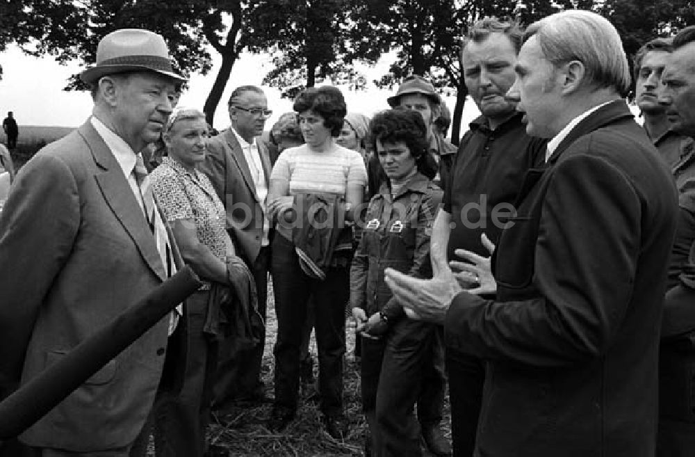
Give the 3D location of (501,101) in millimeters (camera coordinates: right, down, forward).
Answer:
(737, -609, 3334)

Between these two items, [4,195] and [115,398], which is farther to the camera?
[4,195]

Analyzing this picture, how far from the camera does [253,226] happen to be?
5234mm

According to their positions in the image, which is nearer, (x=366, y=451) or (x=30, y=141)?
(x=366, y=451)

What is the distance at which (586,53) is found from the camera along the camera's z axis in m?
2.00

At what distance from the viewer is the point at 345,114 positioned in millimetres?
5301

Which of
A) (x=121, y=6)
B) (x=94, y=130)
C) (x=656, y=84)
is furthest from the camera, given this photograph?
(x=121, y=6)

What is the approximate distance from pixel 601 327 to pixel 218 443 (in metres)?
3.77

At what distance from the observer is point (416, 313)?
8.11 feet

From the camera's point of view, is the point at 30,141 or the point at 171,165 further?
the point at 30,141

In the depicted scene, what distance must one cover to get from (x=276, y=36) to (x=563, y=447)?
3516 cm

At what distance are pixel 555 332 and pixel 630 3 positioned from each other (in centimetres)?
3887

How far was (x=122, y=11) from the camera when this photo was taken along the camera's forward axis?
32.6 meters

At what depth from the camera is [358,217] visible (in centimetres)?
500

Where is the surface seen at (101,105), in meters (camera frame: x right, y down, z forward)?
(-1.04, -0.52, 2.95)

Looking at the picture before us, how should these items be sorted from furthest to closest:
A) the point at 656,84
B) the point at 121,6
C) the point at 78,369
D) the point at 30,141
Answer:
the point at 30,141 > the point at 121,6 > the point at 656,84 > the point at 78,369

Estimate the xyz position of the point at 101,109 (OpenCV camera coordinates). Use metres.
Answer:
(-1.04, -0.50, 2.94)

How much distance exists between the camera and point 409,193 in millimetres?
4258

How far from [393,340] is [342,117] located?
1.99 metres

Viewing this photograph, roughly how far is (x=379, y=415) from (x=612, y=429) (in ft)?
7.33

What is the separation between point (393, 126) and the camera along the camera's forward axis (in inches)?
169

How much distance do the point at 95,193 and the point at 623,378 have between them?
196 centimetres

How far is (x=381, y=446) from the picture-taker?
402 centimetres
